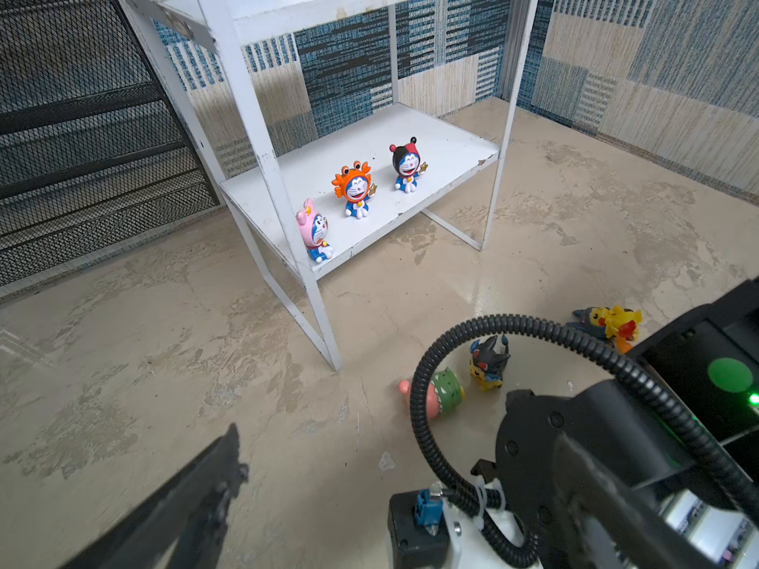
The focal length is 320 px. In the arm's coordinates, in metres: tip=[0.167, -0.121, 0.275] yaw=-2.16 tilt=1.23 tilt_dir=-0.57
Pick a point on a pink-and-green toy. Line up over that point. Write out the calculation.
Pink-and-green toy: pixel (445, 390)
Where the gripper would land: (414, 552)
Offset right in the picture ≈ 0.039 m
Offset up in the picture ≈ 0.121 m
Picture right, in the arm's axes = (cos(yaw), sin(yaw)) = (cos(-2.16), sin(-2.16)) = (-0.556, -0.831)
Picture up, in the arm's axes = (-sin(yaw), cos(yaw)) = (0.831, -0.556)
Move = offset right · picture right + offset up · picture up = 0.039 · (-0.556, -0.831) + 0.121 · (0.831, -0.556) = (0.079, -0.100) m
Goal = tip + move = (0.167, -0.121) + (0.079, -0.100) = (0.246, -0.221) m
Length of the move = √(0.079² + (-0.100)²) = 0.127 m
Lined up to begin with (within 0.02 m)? 0.127 ≥ 0.02, so no
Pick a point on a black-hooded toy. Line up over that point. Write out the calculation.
Black-hooded toy: pixel (489, 360)
Where the gripper would land: (414, 552)
Offset right in the picture ≈ 0.087 m
Offset up in the picture ≈ 0.140 m
Picture right, in the arm's axes = (cos(yaw), sin(yaw)) = (cos(-2.16), sin(-2.16)) = (-0.556, -0.831)
Picture up, in the arm's axes = (-sin(yaw), cos(yaw)) = (0.831, -0.556)
Move = offset right · picture right + offset up · picture up = 0.087 · (-0.556, -0.831) + 0.140 · (0.831, -0.556) = (0.068, -0.150) m
Goal = tip + move = (0.167, -0.121) + (0.068, -0.150) = (0.235, -0.271) m
Length of the move = √(0.068² + (-0.150)²) = 0.165 m
Lined up to begin with (within 0.02 m)? 0.165 ≥ 0.02, so no
